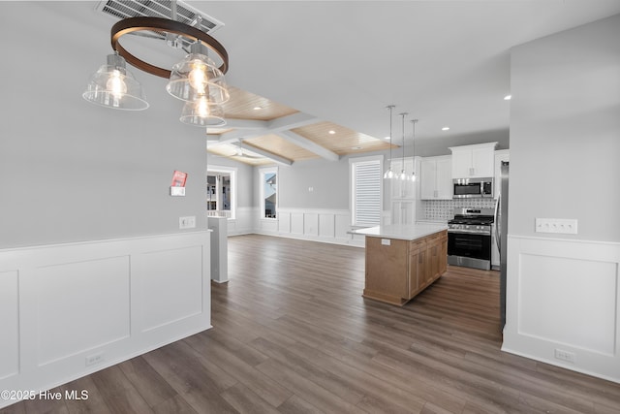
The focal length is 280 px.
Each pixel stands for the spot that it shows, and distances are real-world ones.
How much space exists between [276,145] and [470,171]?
5210 mm

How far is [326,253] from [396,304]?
3.47 metres

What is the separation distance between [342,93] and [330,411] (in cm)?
324

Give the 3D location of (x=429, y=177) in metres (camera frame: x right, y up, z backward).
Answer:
(2.72, 0.66, -6.38)

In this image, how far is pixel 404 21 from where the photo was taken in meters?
2.11

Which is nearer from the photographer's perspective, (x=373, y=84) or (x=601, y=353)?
(x=601, y=353)

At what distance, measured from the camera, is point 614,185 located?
211cm

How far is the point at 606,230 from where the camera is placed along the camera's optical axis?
7.01 ft

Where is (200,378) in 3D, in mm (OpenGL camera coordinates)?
(-836, -1304, -2137)

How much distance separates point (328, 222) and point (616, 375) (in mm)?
6964

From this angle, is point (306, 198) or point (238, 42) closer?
point (238, 42)

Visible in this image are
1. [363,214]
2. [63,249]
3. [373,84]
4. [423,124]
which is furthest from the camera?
[363,214]

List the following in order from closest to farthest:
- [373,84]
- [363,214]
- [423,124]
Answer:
[373,84] < [423,124] < [363,214]

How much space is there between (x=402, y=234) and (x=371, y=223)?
429 centimetres

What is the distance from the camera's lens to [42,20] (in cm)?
195

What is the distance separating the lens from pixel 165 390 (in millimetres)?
2006

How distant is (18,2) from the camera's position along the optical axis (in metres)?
1.86

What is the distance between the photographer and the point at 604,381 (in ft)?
6.90

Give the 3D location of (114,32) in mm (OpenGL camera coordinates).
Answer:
(-781, 697, -1124)

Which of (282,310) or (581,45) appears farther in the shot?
(282,310)

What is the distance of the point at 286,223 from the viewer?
10.0m

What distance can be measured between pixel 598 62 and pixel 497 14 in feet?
2.98

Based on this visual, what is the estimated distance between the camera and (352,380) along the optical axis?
6.91ft
